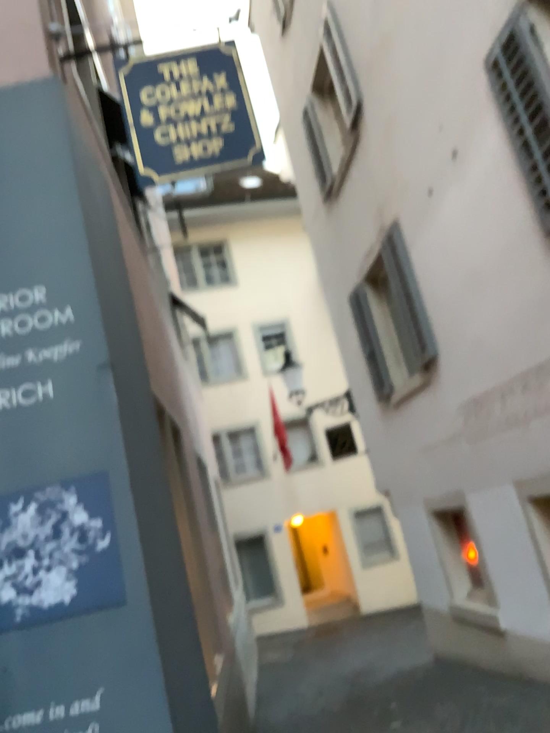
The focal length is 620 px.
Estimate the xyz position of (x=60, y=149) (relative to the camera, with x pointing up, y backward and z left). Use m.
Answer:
(0.98, -2.90, 1.00)

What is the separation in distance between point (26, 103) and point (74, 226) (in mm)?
713

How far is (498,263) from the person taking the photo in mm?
4785

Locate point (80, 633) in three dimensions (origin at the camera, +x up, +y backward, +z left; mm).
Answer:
(-1014, -2295, 715)

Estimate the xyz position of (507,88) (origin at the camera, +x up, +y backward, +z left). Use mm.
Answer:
(1810, -4160, -1564)

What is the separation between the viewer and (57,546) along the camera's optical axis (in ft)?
7.82

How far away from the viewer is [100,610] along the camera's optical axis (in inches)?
91.3

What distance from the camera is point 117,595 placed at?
2336 millimetres

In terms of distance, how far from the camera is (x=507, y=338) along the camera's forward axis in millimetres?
4879

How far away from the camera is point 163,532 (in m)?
2.84

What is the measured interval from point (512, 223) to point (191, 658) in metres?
3.57

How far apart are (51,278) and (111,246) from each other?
674 millimetres

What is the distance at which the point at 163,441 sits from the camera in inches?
182

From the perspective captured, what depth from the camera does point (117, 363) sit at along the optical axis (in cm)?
270

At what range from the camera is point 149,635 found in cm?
228

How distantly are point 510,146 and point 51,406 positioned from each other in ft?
11.5

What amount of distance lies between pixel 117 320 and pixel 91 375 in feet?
1.44
